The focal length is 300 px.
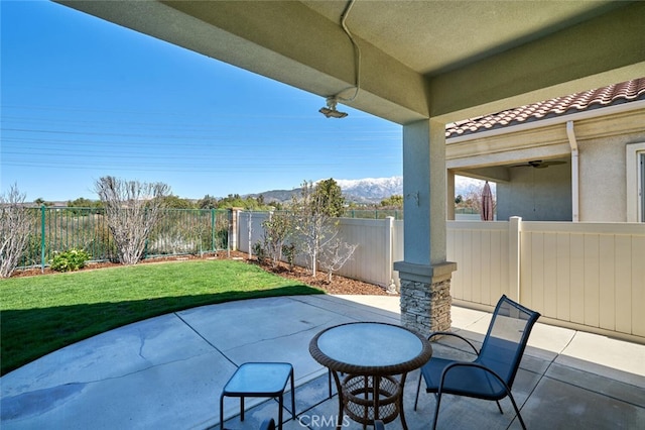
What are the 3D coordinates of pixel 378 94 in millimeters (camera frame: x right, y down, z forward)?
(662, -1425, 3590)

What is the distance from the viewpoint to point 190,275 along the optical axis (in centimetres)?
850

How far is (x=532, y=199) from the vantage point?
905 centimetres

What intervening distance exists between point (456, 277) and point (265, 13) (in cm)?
544

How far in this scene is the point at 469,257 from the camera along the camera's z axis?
5.74 meters

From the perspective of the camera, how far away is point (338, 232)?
827cm

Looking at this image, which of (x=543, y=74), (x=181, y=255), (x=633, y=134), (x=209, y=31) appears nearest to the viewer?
(x=209, y=31)

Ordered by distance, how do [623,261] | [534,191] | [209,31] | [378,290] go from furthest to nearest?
[534,191], [378,290], [623,261], [209,31]

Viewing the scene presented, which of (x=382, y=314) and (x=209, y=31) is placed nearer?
(x=209, y=31)

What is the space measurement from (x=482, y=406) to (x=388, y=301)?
11.5 ft

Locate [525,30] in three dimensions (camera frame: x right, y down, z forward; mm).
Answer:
(2139, -1937, 3195)

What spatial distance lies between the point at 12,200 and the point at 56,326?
6002mm

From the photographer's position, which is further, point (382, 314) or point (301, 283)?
point (301, 283)

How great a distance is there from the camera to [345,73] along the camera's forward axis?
319 centimetres

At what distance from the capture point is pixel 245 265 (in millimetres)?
9852

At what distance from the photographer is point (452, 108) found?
4.14 meters

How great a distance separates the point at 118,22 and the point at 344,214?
822 cm

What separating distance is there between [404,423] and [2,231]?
10789 millimetres

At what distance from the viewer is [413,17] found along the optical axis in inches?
117

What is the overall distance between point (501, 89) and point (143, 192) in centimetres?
1098

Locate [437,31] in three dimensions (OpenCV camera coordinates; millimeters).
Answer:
(1232, -1954, 3240)

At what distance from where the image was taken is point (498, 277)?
536cm

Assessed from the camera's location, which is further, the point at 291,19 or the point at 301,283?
the point at 301,283
